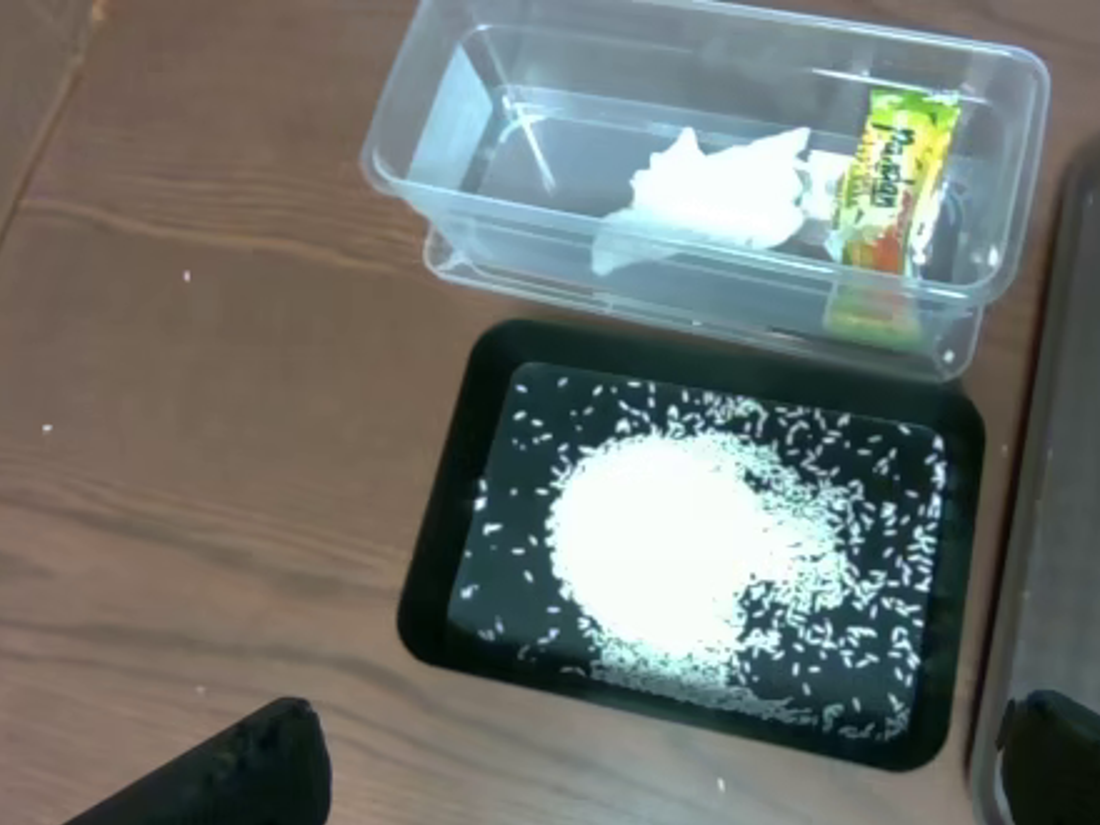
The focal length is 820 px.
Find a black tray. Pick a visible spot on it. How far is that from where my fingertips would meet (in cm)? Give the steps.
Where the fingertips would meet: at (651, 739), depth ≈ 9.5 cm
Black tray: at (688, 363), depth ≈ 44.7 cm
Ahead = object depth − fingertip depth = 44.7 − 9.5 = 35.2 cm
Right of the fingertips ≈ 1.7 cm
Down from the fingertips ≈ -8.2 cm
Distance = √(ahead² + right² + down²) = √(35.2² + 1.7² + (-8.2)²) = 36.2 cm
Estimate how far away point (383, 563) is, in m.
0.452
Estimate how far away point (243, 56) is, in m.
0.563
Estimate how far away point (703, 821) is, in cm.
39.7
